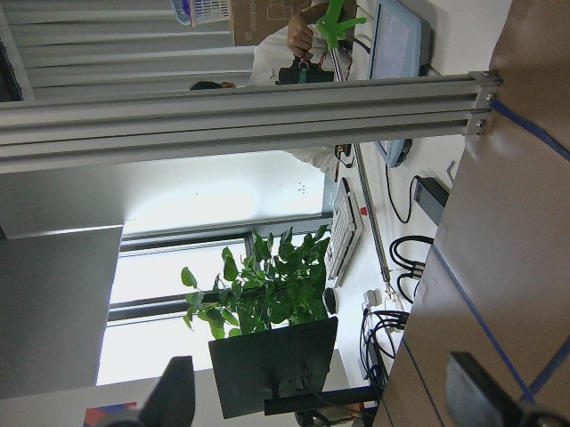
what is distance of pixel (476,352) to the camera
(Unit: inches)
Its depth is about 21.3in.
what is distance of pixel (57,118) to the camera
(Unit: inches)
Its depth is about 14.8in.
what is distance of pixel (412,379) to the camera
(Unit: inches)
Its depth is about 29.6in.
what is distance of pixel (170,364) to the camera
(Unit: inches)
Its depth is about 5.4in.
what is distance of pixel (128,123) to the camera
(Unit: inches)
Its depth is about 15.3in.
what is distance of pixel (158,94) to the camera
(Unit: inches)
Its depth is about 15.4in.
